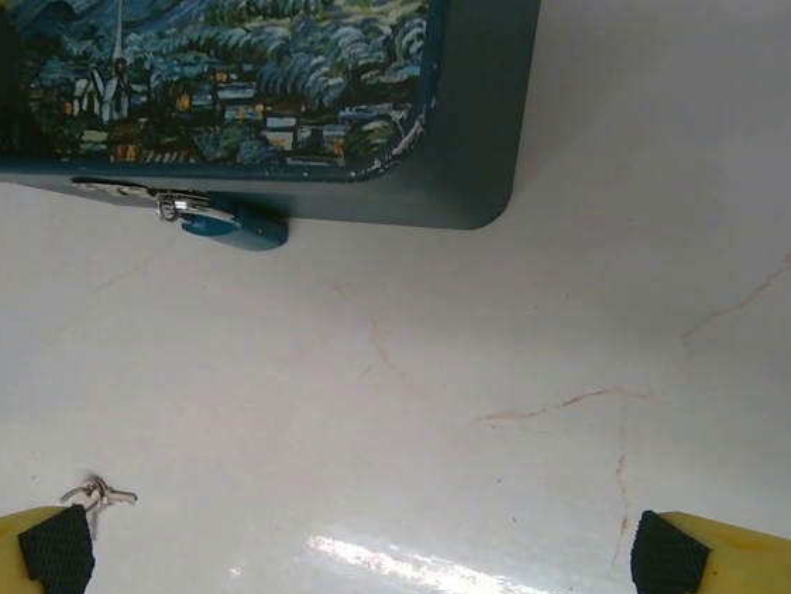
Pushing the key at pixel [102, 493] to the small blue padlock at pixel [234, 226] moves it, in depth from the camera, closer
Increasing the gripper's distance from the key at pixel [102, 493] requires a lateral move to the right.
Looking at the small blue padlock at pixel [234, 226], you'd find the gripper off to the right in this shot.
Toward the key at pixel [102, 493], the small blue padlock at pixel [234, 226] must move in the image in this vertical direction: down.
